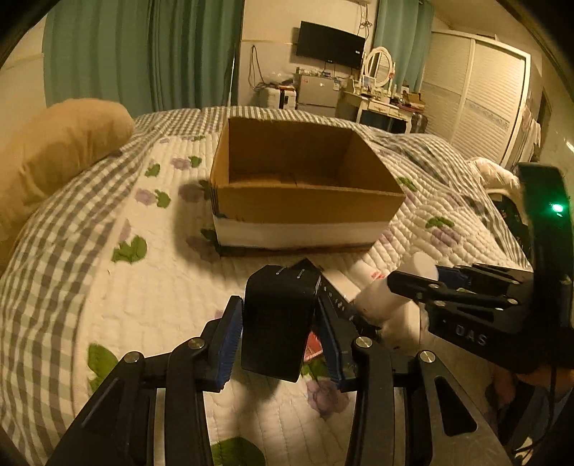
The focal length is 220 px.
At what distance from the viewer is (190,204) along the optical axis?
0.999ft

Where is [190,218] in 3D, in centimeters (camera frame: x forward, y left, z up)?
(28.4, 12.0, 3.7)

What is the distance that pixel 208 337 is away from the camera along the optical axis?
0.259ft

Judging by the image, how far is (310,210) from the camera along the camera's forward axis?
0.220 meters

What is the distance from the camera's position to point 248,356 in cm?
12.3

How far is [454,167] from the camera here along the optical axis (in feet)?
1.104

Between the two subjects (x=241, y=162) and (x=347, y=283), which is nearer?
(x=347, y=283)

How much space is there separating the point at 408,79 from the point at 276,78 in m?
1.774

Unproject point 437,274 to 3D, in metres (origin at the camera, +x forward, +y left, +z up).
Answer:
(0.154, -0.138, -0.025)

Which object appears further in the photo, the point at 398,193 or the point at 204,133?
the point at 204,133

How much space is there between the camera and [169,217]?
0.258 metres

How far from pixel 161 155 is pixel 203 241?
0.798ft

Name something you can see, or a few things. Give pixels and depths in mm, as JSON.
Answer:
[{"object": "black rectangular block", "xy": [278, 315], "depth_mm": 109}]

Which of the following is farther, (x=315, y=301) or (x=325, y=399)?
(x=325, y=399)

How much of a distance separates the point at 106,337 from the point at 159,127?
1.772ft

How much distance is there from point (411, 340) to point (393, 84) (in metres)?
2.921

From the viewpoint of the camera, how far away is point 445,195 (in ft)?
0.976

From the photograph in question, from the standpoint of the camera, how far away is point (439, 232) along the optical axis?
0.258 meters
